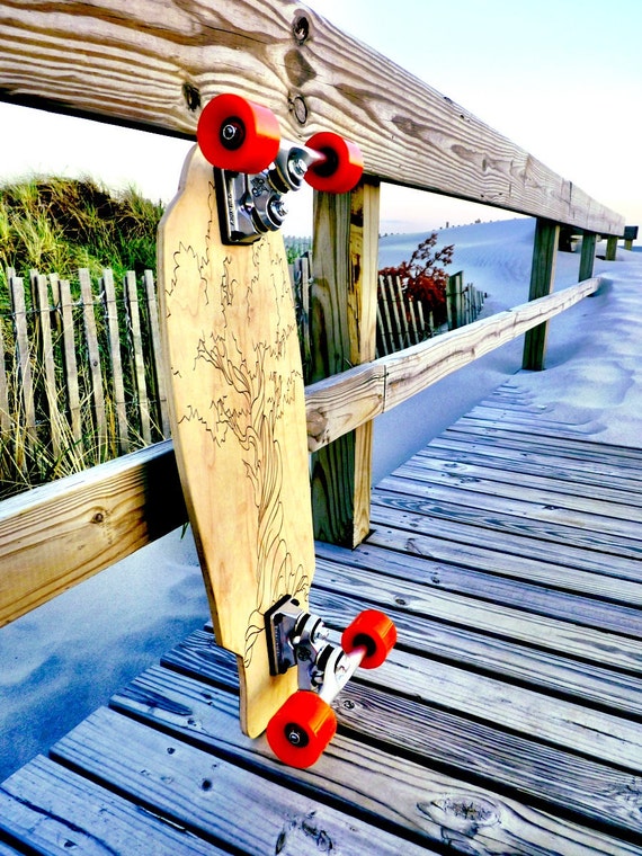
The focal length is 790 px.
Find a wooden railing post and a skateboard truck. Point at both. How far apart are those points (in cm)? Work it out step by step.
Wooden railing post: pixel (344, 351), depth ≈ 146.9 cm
Skateboard truck: pixel (318, 674), depth ≈ 104.2 cm
Offset in the image plane ≈ 46.7 cm
Depth offset = 146.9 - 104.2 = 42.7 cm
Total distance = √(offset in the image plane² + depth offset²) = √(46.7² + 42.7²) = 63.3 cm
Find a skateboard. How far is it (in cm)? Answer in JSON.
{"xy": [252, 418], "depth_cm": 103.4}
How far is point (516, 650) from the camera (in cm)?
129.9
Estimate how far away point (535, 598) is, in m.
1.45
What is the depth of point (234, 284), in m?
0.98
